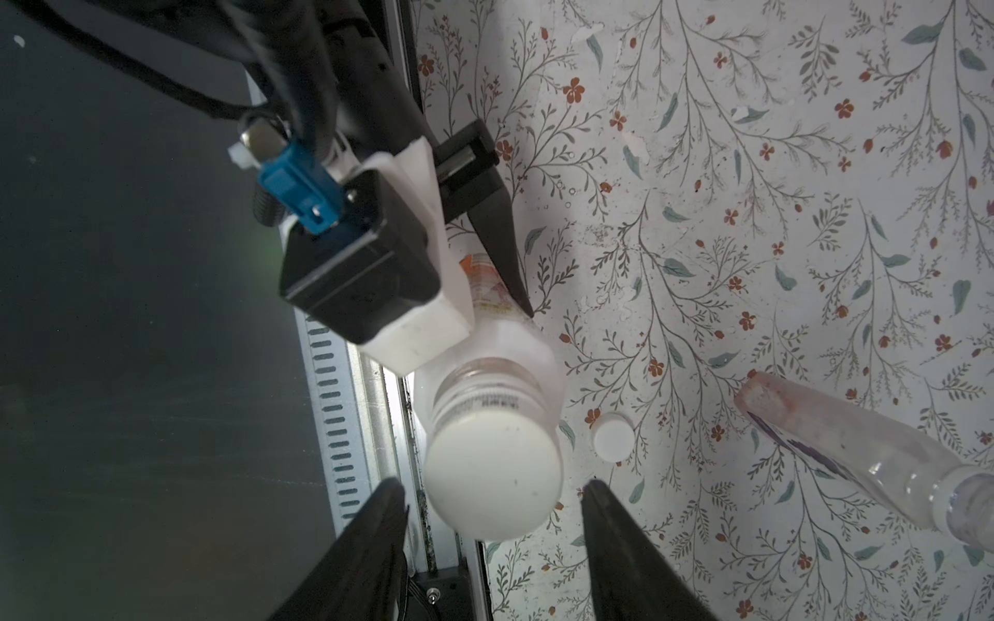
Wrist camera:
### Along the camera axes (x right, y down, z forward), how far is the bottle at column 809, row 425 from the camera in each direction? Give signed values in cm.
[23.7, 8.5, 26.0]

